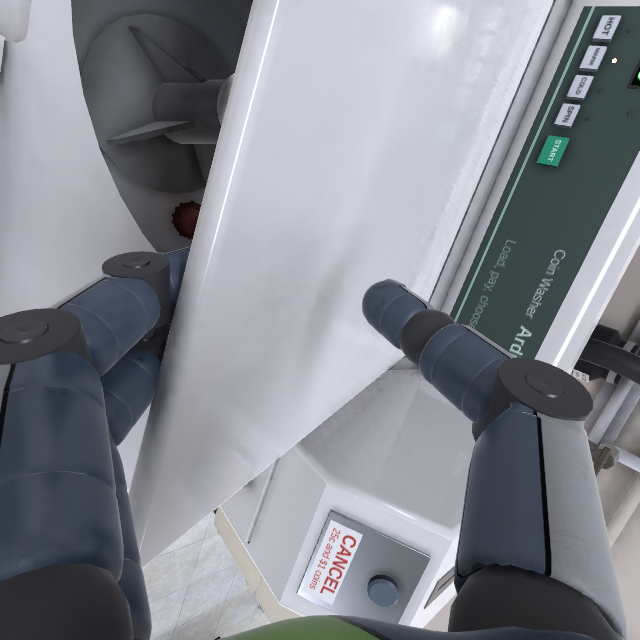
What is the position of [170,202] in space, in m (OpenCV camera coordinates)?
(-0.278, -0.219, 0.674)

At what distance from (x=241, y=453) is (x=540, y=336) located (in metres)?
0.443

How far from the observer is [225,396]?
0.122 m

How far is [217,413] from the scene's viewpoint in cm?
12.2

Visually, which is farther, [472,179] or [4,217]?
[472,179]

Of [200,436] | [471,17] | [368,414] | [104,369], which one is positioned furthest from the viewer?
[368,414]

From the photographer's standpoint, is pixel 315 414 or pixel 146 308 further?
pixel 315 414

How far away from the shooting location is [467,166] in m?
0.351

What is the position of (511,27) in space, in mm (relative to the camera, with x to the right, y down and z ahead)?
(148, -226, 280)

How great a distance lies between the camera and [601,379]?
26.25 inches

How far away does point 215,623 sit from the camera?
86.07 inches

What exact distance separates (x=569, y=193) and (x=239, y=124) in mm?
495

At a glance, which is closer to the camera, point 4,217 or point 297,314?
point 297,314

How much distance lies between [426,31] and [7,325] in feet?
0.574

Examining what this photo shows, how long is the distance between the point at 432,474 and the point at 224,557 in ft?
7.106

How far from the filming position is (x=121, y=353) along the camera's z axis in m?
0.082

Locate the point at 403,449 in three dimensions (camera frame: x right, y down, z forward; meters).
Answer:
(0.069, 0.107, 0.300)

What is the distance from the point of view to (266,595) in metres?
1.353

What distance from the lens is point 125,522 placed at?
0.067 m

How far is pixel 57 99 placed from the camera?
7.52 inches

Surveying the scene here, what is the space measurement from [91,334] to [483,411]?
9.0cm

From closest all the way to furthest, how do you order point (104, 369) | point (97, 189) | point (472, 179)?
point (104, 369) < point (97, 189) < point (472, 179)

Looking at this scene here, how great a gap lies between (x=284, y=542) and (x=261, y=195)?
0.820ft
